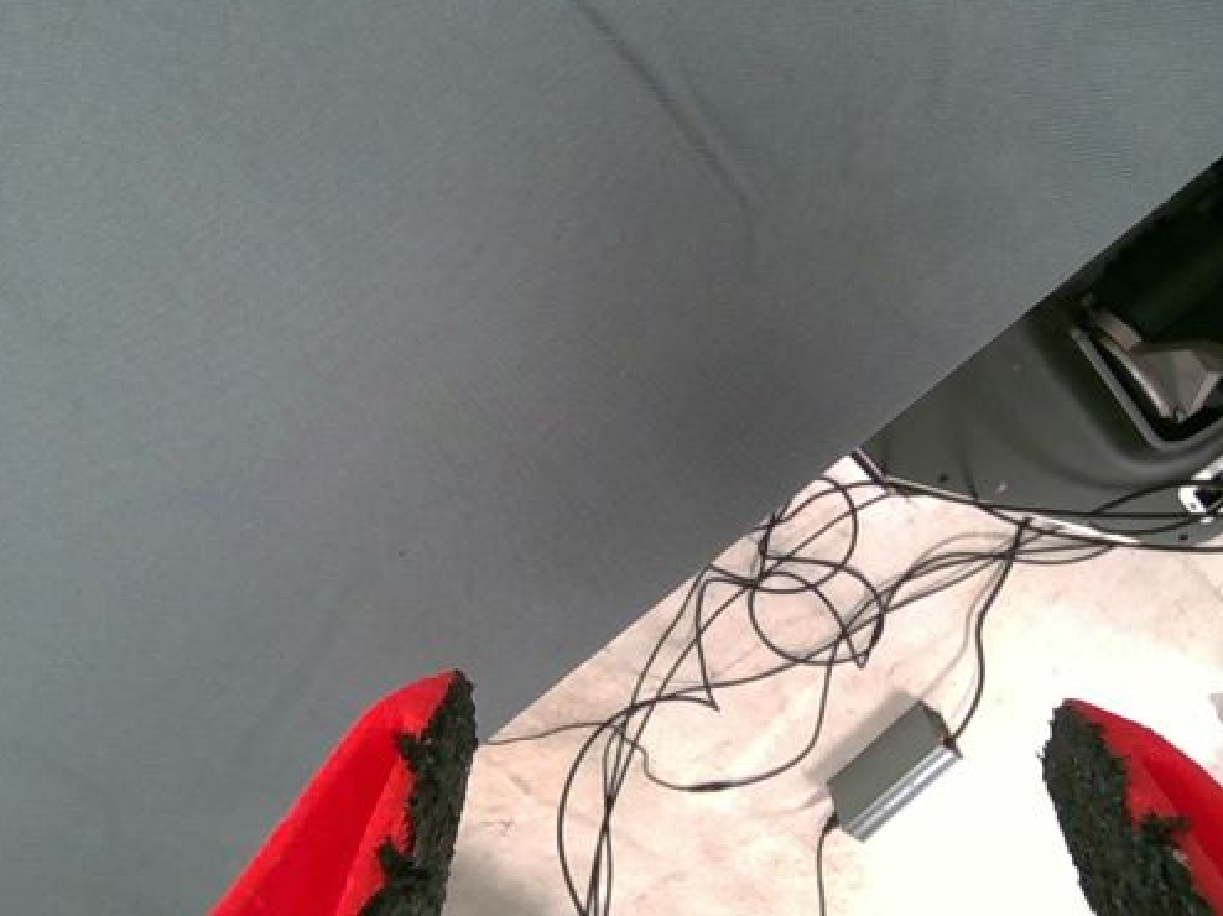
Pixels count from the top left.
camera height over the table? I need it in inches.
8.8 inches
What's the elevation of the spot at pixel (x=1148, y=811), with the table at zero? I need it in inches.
6.7 inches
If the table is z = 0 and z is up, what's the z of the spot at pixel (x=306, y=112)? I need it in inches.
0.0 inches
